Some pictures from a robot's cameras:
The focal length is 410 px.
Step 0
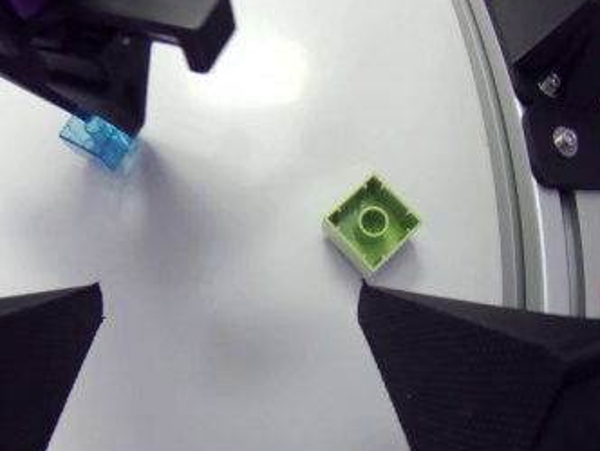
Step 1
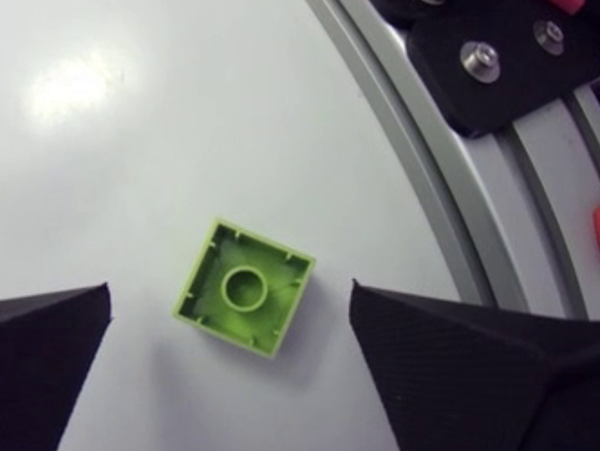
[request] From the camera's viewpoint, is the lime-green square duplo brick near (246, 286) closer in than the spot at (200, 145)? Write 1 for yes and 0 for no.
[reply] 1
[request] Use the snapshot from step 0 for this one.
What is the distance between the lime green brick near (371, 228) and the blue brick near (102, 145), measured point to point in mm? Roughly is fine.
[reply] 136
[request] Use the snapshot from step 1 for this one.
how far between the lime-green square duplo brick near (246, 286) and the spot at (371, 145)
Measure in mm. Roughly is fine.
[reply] 71
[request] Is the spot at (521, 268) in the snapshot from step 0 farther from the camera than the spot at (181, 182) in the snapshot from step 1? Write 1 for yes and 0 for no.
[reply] 1
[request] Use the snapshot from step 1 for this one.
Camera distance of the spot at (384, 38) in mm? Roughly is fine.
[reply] 121
